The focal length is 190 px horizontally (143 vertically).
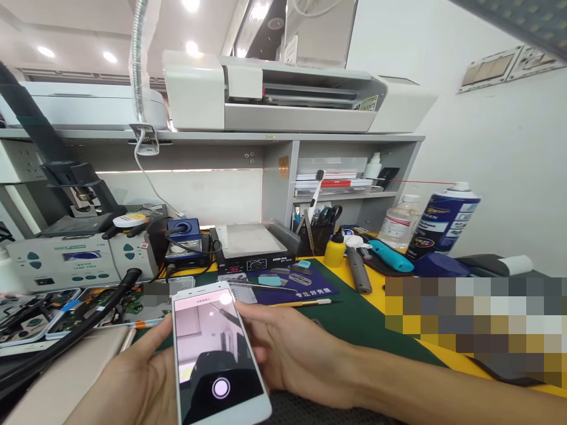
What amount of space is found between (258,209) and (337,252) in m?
0.298

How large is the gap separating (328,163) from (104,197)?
0.462 metres

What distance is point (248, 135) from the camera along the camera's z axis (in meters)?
0.345

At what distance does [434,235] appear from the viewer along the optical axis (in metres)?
0.456

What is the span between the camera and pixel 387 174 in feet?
1.891

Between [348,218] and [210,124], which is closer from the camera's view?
[210,124]

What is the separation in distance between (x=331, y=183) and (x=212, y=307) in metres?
0.388

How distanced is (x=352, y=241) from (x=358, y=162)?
0.246m

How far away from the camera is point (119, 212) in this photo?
0.305 metres

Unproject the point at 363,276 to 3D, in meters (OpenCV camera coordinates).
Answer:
(0.136, 0.151, 0.374)

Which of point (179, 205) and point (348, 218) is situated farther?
point (348, 218)

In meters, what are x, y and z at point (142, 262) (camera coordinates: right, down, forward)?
(-0.239, 0.114, 0.281)

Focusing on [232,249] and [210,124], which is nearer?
[210,124]

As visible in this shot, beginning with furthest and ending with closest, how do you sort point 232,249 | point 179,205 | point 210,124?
point 179,205
point 232,249
point 210,124

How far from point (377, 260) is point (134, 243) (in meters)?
0.485

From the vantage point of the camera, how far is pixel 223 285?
0.221m

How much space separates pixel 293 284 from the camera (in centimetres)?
35.2

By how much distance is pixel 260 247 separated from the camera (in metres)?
0.390

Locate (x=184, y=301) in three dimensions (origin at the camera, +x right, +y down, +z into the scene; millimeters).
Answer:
(-110, 133, 194)

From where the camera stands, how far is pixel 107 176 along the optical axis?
0.406 m

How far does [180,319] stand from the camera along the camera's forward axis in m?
0.178

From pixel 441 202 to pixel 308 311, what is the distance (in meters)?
0.367

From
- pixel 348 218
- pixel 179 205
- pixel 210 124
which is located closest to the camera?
pixel 210 124
